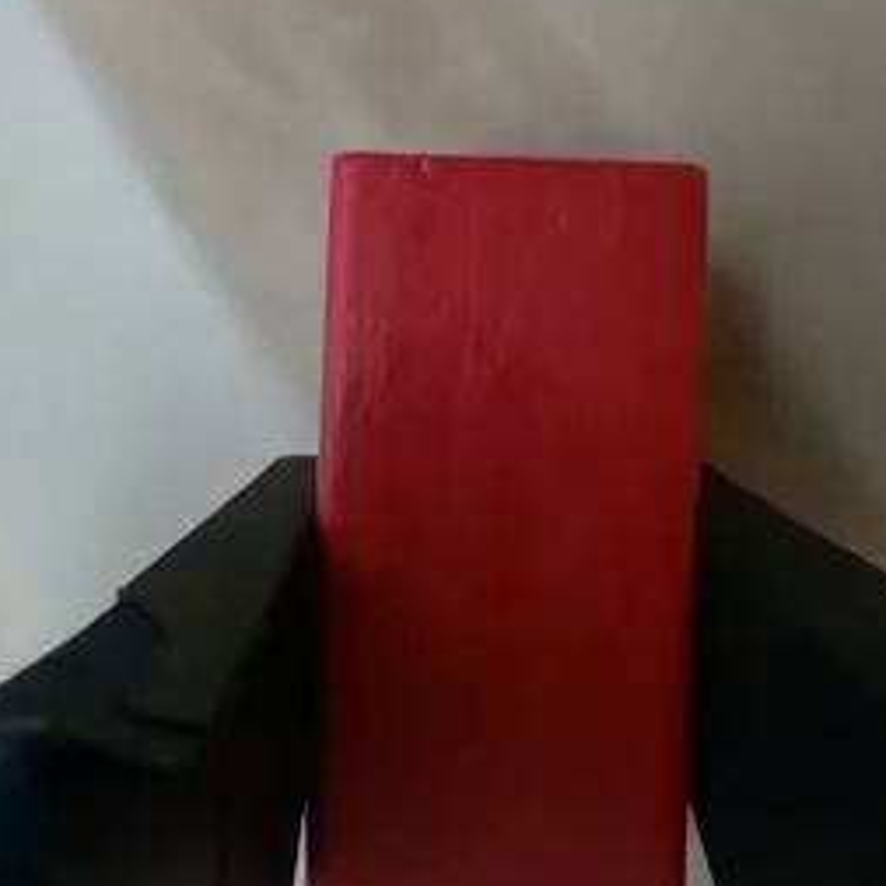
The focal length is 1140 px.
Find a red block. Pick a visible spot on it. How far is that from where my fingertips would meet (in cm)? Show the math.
Where the fingertips would meet: pixel (490, 516), depth: about 11.0 cm
Red block: pixel (513, 534), depth: about 8.1 cm
Forward = object depth - fingertip depth = 8.1 - 11.0 = -2.9 cm
Right of the fingertips: about -0.1 cm
Down from the fingertips: about -0.4 cm
Distance = sqrt(forward^2 + right^2 + down^2) = sqrt((-2.9)^2 + (-0.1)^2 + (-0.4)^2) = 2.9 cm
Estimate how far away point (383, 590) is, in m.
0.08
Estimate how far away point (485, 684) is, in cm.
8.0
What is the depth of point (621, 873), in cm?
7.9
